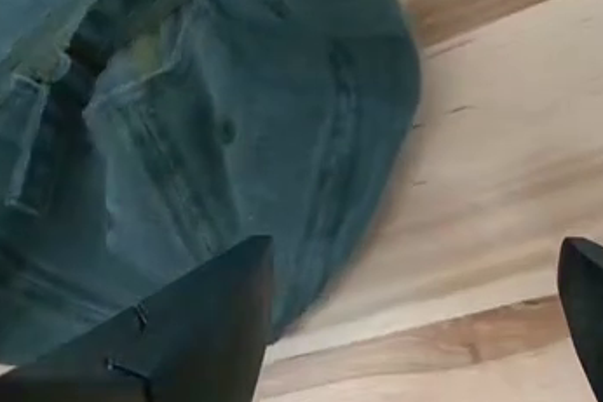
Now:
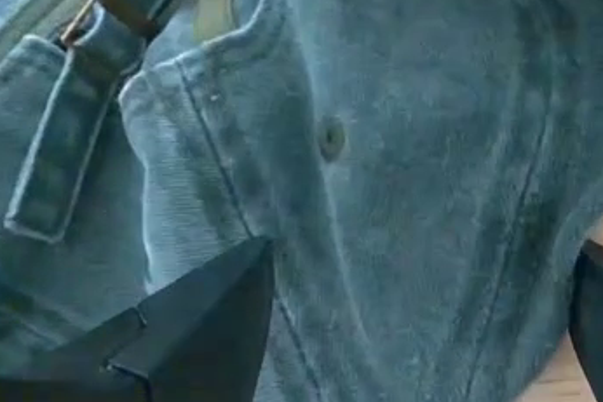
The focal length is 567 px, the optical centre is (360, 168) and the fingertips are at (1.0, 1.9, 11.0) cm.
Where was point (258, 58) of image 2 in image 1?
[178, 83]
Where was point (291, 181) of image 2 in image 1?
[204, 158]
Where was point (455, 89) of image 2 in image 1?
[297, 98]
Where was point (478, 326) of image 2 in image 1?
[317, 229]
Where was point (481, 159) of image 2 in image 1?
[317, 137]
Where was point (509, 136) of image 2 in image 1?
[330, 123]
